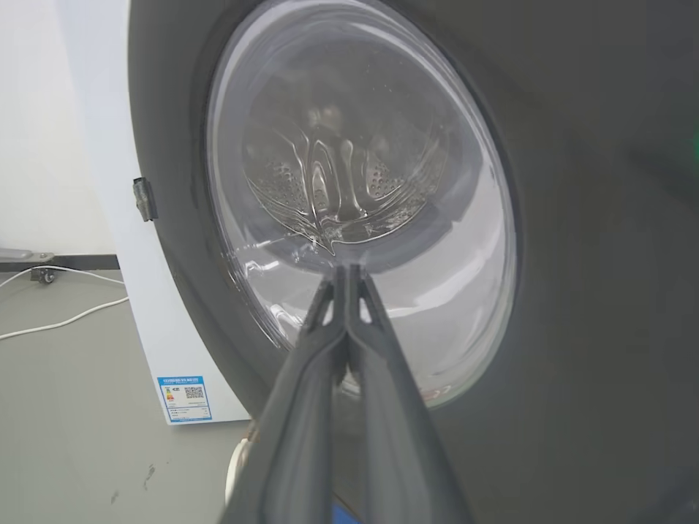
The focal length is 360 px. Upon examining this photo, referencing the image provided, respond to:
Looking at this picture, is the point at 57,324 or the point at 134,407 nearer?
the point at 134,407

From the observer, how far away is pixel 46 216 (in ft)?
3.321

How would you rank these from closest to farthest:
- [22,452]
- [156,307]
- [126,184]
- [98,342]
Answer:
[126,184] → [156,307] → [22,452] → [98,342]

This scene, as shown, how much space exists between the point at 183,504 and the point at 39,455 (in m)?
0.283

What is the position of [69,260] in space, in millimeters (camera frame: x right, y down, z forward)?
(-844, -4, 1087)

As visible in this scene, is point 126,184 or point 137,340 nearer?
point 126,184

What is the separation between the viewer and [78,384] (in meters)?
0.738

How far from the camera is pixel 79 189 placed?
98.8cm

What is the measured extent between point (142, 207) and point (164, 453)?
447 millimetres

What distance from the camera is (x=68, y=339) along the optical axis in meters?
0.853

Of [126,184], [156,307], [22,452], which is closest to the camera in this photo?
[126,184]

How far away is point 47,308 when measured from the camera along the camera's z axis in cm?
94.7

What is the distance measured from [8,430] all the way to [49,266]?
0.575 meters

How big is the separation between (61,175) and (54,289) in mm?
321

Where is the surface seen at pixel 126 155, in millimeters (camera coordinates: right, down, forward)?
(-246, -118, 396)

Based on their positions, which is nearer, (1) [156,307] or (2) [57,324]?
(1) [156,307]

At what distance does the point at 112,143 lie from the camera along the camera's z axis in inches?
15.39

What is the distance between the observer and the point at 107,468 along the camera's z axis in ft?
1.938

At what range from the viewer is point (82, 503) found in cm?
54.1

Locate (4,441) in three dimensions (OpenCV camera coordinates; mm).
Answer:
(-607, 315, 624)

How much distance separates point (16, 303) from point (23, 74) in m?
0.588

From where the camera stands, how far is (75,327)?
0.889 metres

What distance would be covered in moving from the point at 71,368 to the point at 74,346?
75 millimetres
